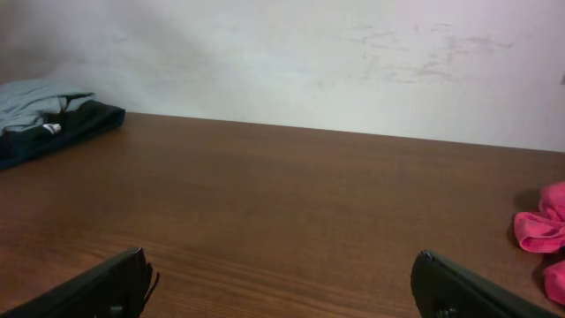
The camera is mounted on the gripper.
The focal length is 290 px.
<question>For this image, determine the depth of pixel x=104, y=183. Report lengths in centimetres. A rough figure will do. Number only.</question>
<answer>44</answer>
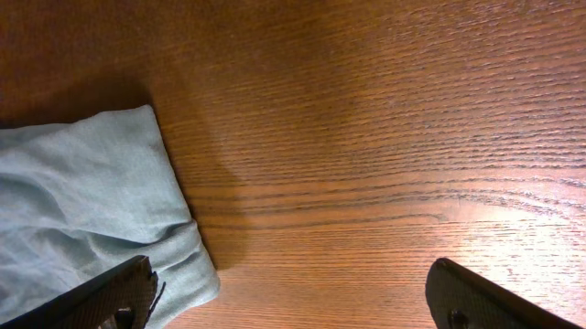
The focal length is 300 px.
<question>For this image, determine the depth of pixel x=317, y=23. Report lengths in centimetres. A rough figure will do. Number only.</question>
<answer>13</answer>
